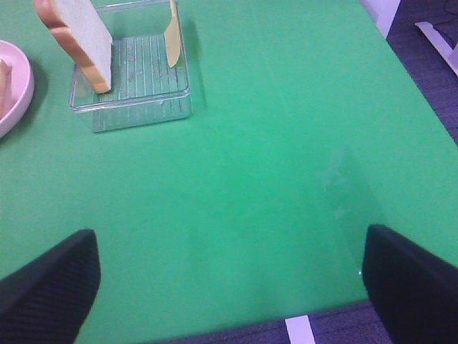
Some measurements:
fingertip offset to the bread at (79, 39) (cm; use signs: + is left and down and forward): [+15.9, -5.3, +32.3]
